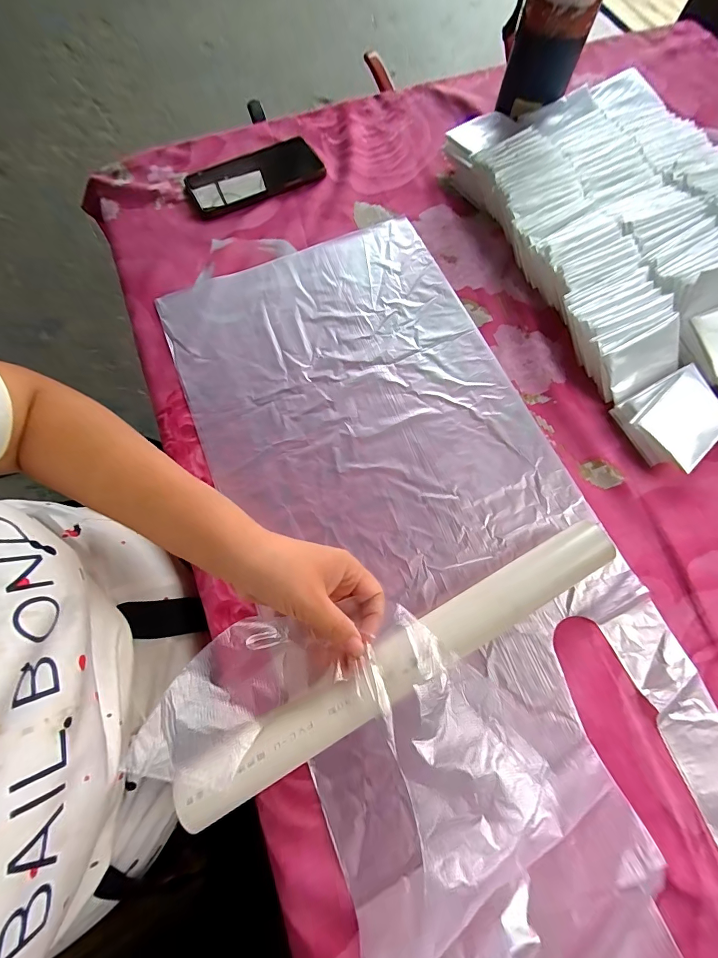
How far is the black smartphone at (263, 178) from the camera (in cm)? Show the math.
Edges: (189, 201), (317, 155)
Real size across the line of sight ≈ 16.6 cm
Size in pixels = √((317 − 189)² + (201 − 155)²) = 136 px
Focal length ≈ 380 px
Depth = focal length × real size / size in pixels = 380 × 16.6 / 136 = 46.4 cm
